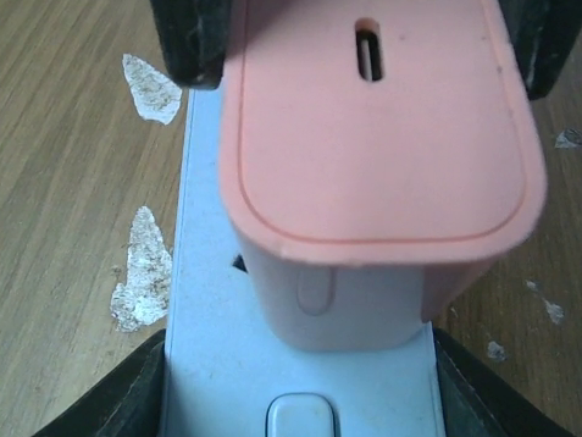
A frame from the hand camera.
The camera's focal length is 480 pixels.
[request] How far does the camera sit from pixel 580,349? Measure in cm.
[reply] The depth of pixel 580,349 is 10.8 cm.
[request] Compute the depth of pixel 343,363 in camera coordinates. Measure in cm.
[reply] Pixel 343,363 lies at roughly 7.6 cm from the camera.
[request] Find the depth of pixel 502,275. Measure in cm.
[reply] The camera is separated from pixel 502,275 by 11.8 cm.
[request] Measure pixel 384,97 to pixel 502,275, straight line. Measure in cm.
[reply] The segment joining pixel 384,97 and pixel 502,275 has a length of 9.1 cm.
[request] How far away does pixel 110,171 sit from the point where this was shot? Measure in cm.
[reply] The distance from the camera to pixel 110,171 is 14.1 cm.
